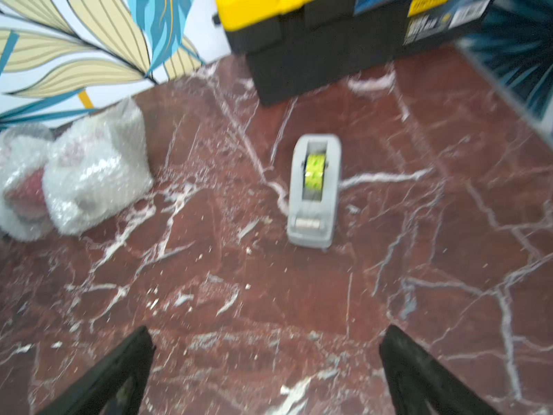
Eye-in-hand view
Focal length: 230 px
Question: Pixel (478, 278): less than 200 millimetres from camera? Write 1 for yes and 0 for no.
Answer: 0

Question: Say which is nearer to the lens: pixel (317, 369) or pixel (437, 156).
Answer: pixel (317, 369)

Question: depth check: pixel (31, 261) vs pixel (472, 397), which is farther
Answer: pixel (31, 261)

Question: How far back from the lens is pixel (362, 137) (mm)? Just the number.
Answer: 325

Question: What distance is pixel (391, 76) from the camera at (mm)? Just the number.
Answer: 354

